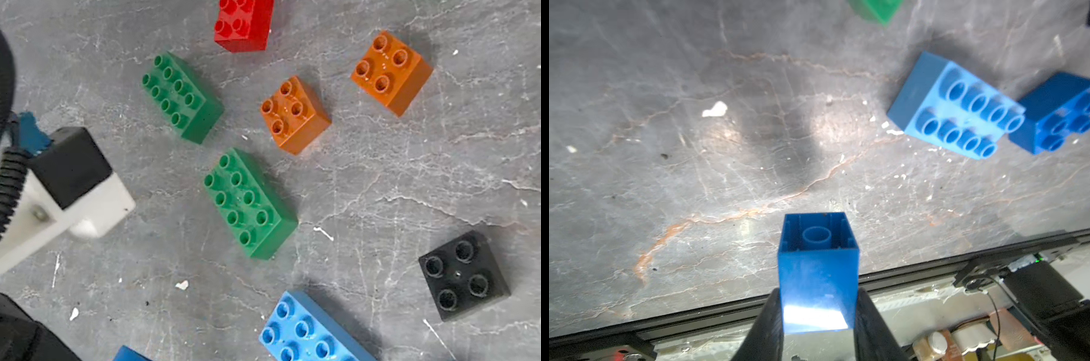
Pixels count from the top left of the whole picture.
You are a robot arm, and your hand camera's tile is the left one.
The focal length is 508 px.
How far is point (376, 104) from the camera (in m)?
0.304
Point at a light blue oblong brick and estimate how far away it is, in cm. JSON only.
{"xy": [320, 352], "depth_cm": 27.0}
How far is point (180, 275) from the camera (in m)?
0.356
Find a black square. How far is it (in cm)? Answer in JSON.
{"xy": [464, 273], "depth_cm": 24.2}
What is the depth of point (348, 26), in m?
0.323
